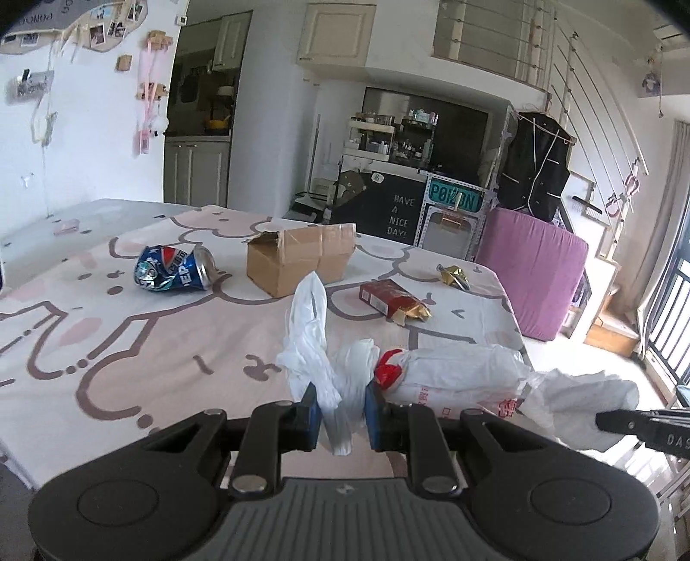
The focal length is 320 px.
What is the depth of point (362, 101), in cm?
212.3
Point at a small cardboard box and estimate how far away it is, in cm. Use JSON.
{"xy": [279, 258], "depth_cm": 39.0}
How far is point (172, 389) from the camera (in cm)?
25.5
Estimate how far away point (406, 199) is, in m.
2.07
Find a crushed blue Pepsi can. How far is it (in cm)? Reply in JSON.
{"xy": [164, 267], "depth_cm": 37.3}
